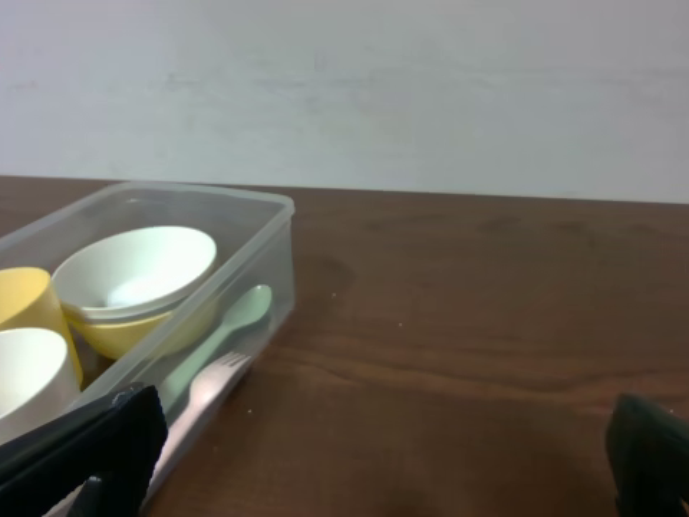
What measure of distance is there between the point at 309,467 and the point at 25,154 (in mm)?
725

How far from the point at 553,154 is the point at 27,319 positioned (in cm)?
51.2

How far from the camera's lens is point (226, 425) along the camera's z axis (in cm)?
31.3

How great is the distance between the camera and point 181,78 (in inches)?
23.67

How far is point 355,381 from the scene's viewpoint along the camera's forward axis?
337 millimetres

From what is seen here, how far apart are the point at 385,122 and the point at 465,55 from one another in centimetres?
11.7

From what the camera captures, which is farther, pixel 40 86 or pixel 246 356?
pixel 40 86

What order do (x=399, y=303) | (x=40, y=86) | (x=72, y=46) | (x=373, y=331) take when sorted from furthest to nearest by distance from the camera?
(x=40, y=86) > (x=72, y=46) > (x=399, y=303) > (x=373, y=331)

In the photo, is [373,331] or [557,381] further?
[373,331]

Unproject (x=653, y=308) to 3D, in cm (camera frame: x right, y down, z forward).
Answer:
(26.3, 4.2, 37.5)

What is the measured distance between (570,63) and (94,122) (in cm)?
62.4

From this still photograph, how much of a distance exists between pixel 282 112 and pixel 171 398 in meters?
0.397

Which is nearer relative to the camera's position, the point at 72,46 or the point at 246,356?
the point at 246,356

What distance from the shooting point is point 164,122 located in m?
0.644

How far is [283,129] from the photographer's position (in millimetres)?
595

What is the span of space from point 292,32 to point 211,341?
380 millimetres

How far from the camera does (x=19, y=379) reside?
26.4 centimetres

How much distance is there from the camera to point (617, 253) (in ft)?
1.485

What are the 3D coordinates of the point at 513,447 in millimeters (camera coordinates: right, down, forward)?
(103, 116, 277)

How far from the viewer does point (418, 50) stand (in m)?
0.498

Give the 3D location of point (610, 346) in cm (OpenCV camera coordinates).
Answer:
(20.5, 6.8, 34.2)

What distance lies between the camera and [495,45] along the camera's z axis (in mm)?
472

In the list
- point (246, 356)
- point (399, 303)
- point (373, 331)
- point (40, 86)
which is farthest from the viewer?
point (40, 86)
